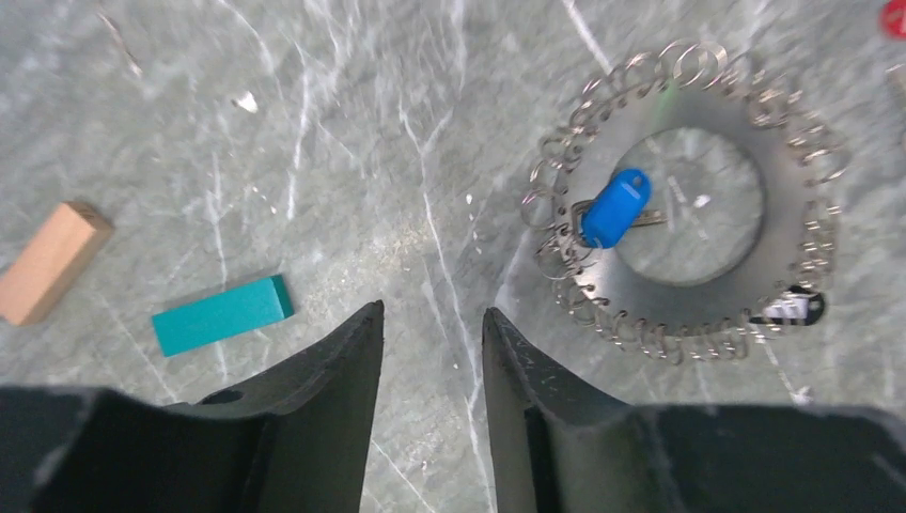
Input: If objects were handed over in order from the top of the image to the bottom, which of the blue-tagged key located at (621, 202) or the teal block located at (253, 305) would be handed over first?
Output: the blue-tagged key
Input: If the teal block located at (253, 305) were nudged slightly to the left from the camera's view, would the teal block located at (253, 305) and the blue-tagged key located at (621, 202) end up further apart or closer together?
Output: further apart
Input: If the blue-tagged key located at (621, 202) is tapped gently on its right side as the camera sees it, so it shifts a bit, are the teal block located at (253, 305) and the blue-tagged key located at (621, 202) further apart or closer together afterwards?
Output: closer together
